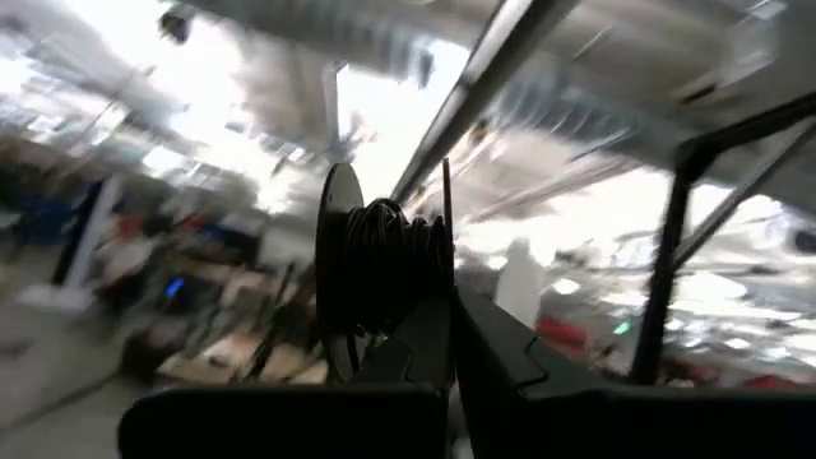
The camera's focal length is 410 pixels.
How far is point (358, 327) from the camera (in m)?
0.117
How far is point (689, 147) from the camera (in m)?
0.745
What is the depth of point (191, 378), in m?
1.823
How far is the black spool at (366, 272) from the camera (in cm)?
10.9
